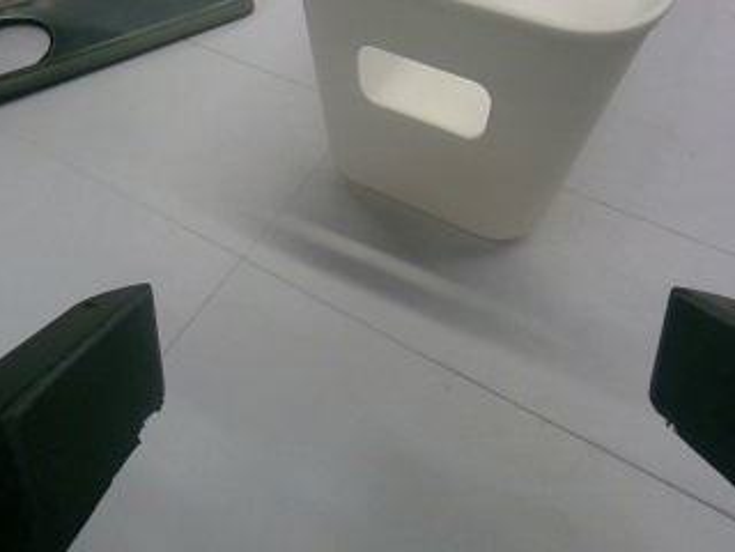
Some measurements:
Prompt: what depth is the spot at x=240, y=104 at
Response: About 0.233 meters

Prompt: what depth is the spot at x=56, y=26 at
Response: About 0.262 meters

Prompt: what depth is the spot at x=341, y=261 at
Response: About 0.191 meters

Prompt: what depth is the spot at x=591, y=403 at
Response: About 0.164 meters

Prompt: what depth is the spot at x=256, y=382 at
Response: About 0.168 meters

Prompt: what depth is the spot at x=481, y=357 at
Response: About 0.172 meters

